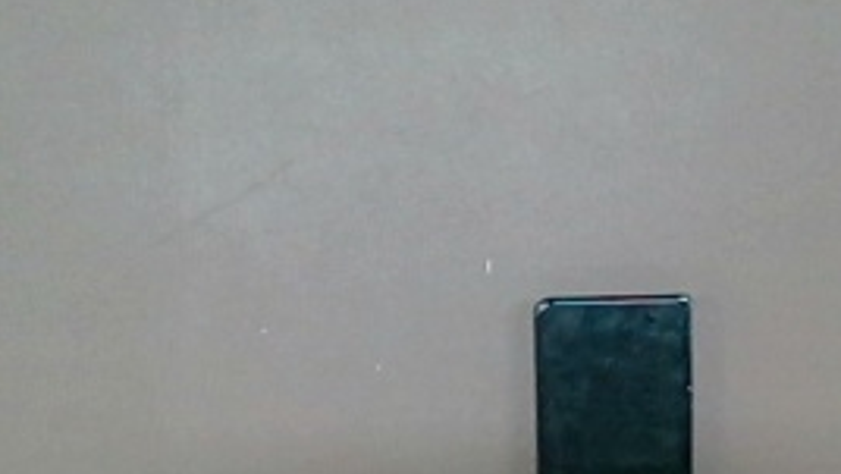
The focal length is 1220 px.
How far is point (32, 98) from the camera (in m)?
0.553
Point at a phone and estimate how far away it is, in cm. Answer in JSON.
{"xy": [613, 463], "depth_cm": 56.1}
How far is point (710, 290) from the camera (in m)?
0.562
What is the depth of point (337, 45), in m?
0.550
